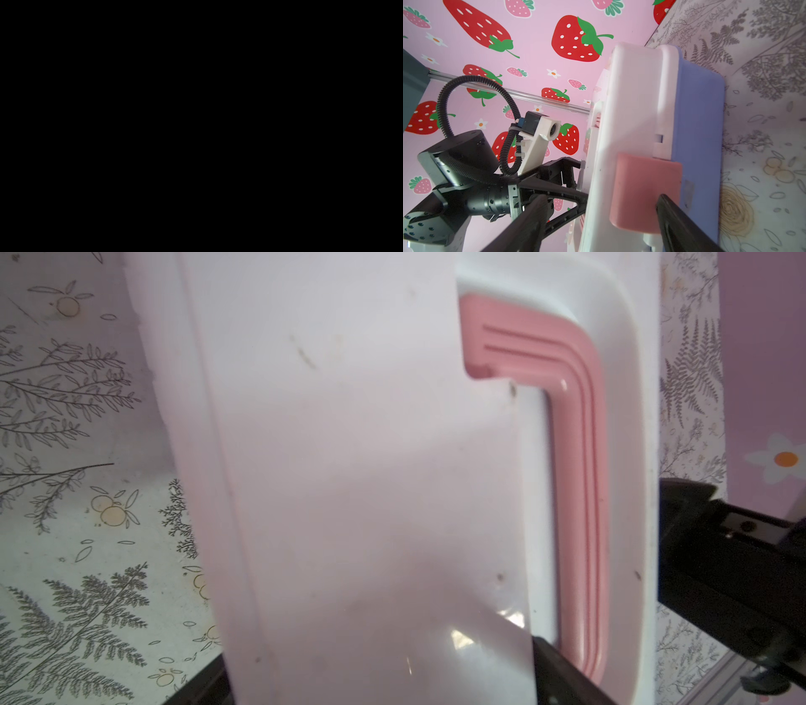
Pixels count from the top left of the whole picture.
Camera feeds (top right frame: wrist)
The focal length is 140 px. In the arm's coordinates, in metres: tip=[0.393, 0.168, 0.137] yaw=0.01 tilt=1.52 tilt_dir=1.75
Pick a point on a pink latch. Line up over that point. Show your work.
Pink latch: pixel (642, 191)
Where the gripper would land: (635, 208)
Error right in the image ≈ 0.006 m
Error up in the image ≈ 0.009 m
Image right, in the arm's axes = (cos(yaw), sin(yaw)) = (cos(0.01), sin(0.01)) = (1.000, 0.010)
Image up, in the arm's axes = (-sin(yaw), cos(yaw)) = (-0.010, 1.000)
Move = error right × image right + error up × image up = 0.006 × (1.000, 0.010) + 0.009 × (-0.010, 1.000) = (0.006, 0.009) m
New position = tip + move = (0.393, 0.168) + (0.006, 0.009) = (0.399, 0.177) m
Length of the move = √(0.006² + 0.009²) = 0.011 m
Lined up to begin with (within 0.02 m)? 0.011 < 0.02, so yes
